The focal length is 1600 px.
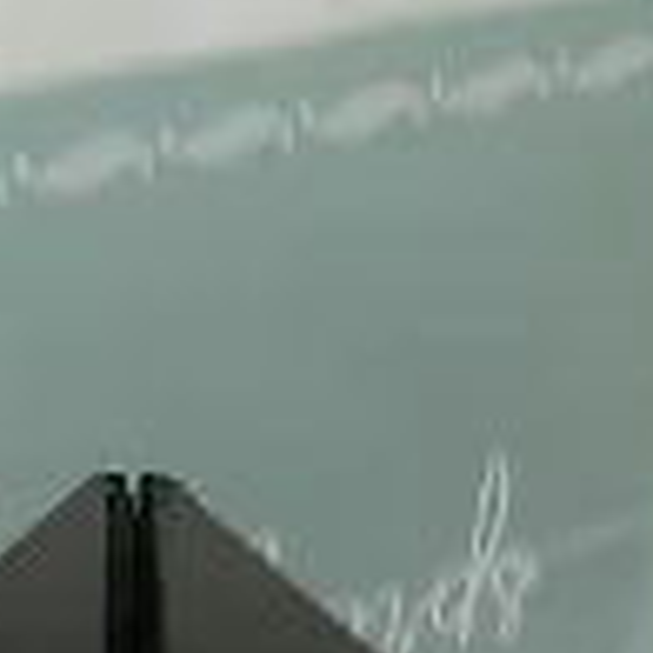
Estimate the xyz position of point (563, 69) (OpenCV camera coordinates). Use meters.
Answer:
(0.059, -0.065, 0.410)

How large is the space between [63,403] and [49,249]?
0.117 feet

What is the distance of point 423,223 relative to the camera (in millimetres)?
398

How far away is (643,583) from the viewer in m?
0.436

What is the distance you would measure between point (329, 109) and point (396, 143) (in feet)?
0.064

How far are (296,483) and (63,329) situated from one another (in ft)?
0.231

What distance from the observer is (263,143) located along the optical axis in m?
0.378

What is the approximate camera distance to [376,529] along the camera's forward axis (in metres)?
0.402

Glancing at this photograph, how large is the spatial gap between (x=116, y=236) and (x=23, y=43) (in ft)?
0.160

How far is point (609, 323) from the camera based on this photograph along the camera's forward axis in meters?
0.424

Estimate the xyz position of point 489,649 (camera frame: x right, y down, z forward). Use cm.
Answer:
(4.1, 8.3, 41.9)

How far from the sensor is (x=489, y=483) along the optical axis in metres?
0.414

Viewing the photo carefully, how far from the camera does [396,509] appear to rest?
403 millimetres

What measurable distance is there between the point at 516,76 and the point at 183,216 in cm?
9.4

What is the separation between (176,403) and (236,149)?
0.201 ft

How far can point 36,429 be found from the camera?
0.362m

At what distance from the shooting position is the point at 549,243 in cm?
41.4

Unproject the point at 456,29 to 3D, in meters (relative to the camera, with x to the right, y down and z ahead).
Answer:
(0.032, -0.073, 0.396)
